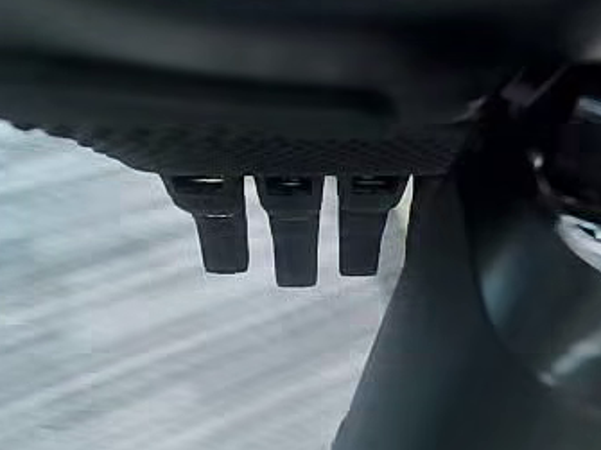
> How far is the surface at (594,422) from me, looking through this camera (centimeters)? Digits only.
6.0
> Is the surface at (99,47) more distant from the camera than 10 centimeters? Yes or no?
no
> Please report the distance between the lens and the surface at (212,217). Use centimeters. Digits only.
14.1
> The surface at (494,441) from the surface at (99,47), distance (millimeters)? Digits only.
64
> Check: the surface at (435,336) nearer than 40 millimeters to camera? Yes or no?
no
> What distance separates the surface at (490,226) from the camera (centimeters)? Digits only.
6.5
